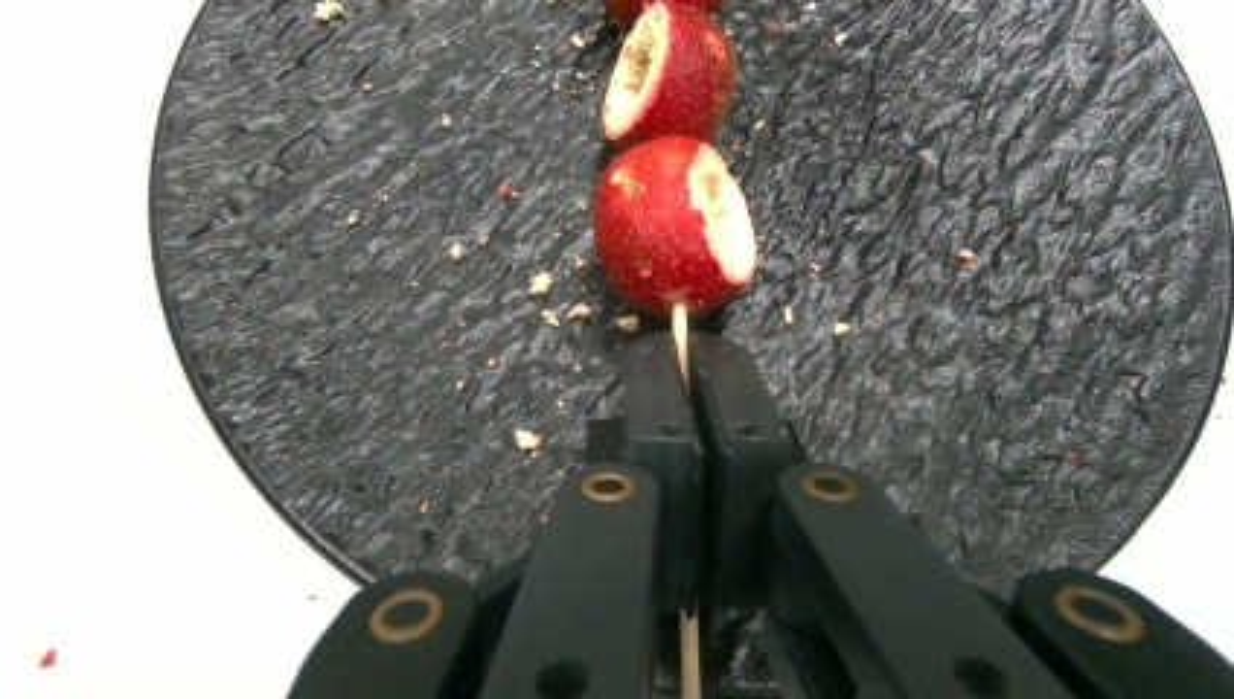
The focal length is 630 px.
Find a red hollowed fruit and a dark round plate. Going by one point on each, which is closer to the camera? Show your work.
Red hollowed fruit: pixel (673, 228), depth ≈ 9.1 cm
Dark round plate: pixel (961, 123), depth ≈ 14.1 cm
Comparison: 9.1 < 14.1
Closer to the camera: red hollowed fruit
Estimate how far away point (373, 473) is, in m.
0.10
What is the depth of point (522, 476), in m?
0.11
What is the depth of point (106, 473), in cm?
11.9
